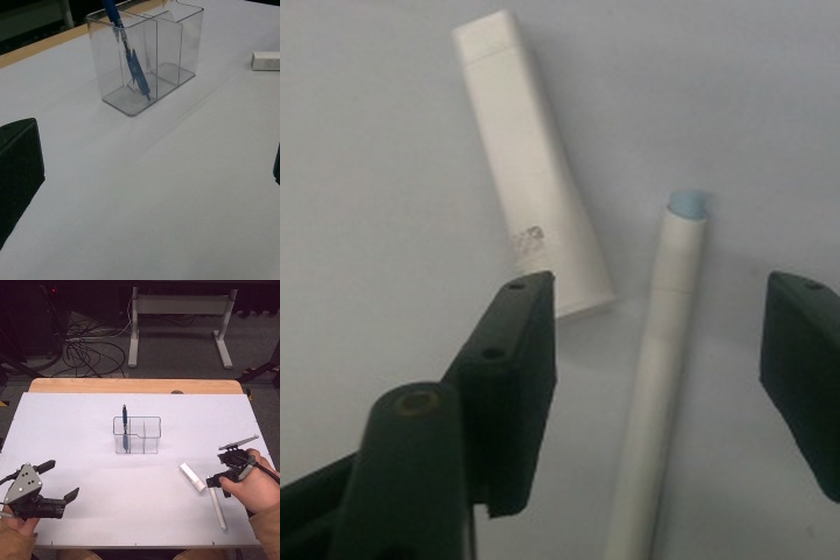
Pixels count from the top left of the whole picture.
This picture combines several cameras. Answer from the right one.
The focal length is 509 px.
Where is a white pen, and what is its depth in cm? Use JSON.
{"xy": [658, 385], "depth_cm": 14.8}
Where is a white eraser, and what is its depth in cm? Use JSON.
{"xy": [533, 164], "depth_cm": 13.7}
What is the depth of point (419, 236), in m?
0.164
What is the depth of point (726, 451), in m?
0.149
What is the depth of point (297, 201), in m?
0.171
